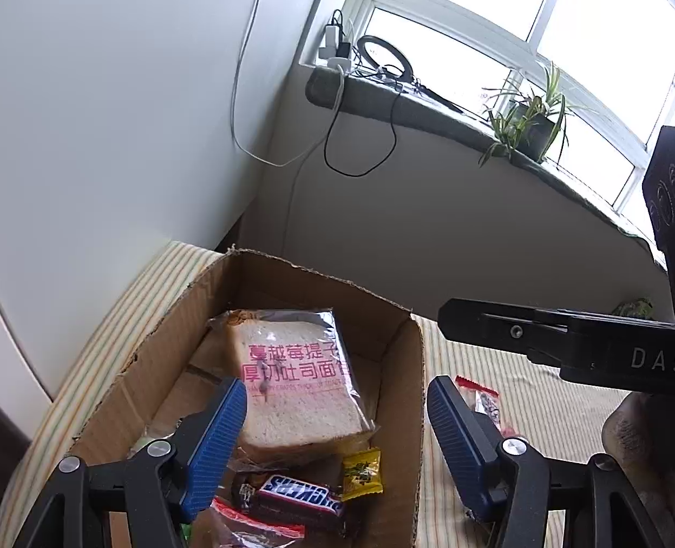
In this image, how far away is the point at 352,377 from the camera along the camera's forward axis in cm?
22.3

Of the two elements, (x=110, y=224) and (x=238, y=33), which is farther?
(x=238, y=33)

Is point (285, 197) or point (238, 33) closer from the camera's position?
point (238, 33)

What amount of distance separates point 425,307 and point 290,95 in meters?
0.599

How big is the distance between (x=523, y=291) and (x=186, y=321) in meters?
0.827

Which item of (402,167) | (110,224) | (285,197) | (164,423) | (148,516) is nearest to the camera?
(148,516)

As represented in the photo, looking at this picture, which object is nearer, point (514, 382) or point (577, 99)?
point (514, 382)

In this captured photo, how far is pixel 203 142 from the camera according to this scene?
347 mm

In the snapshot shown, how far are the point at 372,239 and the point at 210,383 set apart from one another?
57.1 cm

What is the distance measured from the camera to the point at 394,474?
0.176 metres

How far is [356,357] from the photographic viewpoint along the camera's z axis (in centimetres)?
29.2

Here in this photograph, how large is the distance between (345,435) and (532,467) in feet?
0.481

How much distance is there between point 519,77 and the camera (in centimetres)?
108.7

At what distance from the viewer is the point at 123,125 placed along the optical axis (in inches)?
7.42

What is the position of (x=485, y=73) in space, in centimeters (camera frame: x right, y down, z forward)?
(62.0, -85.6, 112.2)

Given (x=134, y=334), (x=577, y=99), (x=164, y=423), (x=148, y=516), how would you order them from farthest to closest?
(x=577, y=99), (x=134, y=334), (x=164, y=423), (x=148, y=516)

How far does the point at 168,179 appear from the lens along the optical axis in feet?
0.977

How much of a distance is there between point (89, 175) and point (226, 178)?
322 mm

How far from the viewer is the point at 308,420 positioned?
192mm

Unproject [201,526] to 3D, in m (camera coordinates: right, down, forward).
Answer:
(-0.079, 0.143, 0.138)

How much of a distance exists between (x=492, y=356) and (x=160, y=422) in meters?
0.353

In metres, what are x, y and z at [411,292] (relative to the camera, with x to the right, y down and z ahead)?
(0.183, 0.046, 0.816)

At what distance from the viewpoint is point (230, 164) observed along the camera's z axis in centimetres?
47.4
